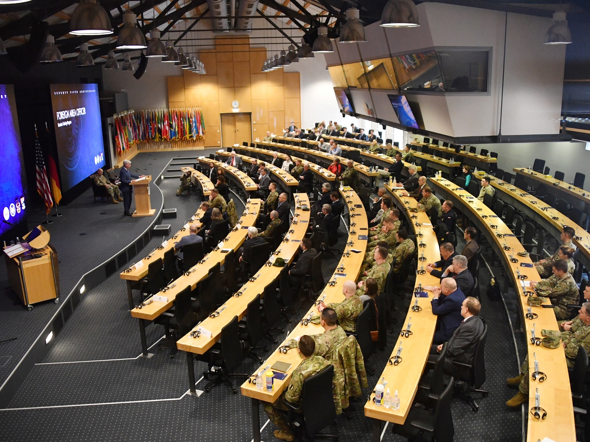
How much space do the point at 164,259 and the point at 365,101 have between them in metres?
9.15

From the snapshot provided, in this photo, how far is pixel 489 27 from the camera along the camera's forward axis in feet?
29.3

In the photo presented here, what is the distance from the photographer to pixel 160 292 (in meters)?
7.20

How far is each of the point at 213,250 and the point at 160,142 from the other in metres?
18.6

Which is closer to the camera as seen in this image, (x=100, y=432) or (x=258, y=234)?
(x=100, y=432)

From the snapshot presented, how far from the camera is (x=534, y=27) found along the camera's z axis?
9.03 metres

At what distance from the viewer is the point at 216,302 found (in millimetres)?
7588

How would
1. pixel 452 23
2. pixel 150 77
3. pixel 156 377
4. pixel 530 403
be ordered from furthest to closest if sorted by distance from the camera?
1. pixel 150 77
2. pixel 452 23
3. pixel 156 377
4. pixel 530 403

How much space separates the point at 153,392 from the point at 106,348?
1.53 m

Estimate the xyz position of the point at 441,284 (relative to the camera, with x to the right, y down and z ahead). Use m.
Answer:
(1.83, 0.79, 5.96)

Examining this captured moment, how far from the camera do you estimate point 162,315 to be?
695 centimetres

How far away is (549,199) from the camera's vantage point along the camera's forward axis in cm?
1097

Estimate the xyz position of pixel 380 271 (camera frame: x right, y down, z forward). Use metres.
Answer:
(1.23, 0.74, 6.92)

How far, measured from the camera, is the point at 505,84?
932 cm

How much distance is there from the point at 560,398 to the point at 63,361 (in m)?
6.34

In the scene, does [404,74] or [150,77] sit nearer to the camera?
[404,74]

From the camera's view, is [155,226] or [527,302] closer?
[527,302]

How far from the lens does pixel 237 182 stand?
51.4 ft

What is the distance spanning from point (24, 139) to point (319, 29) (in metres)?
8.59

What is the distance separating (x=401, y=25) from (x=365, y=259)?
398 centimetres

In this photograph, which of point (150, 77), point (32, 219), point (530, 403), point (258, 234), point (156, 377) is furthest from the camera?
point (150, 77)

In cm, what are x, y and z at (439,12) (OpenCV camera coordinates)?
(257, -373, 852)

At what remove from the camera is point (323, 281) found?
814 centimetres
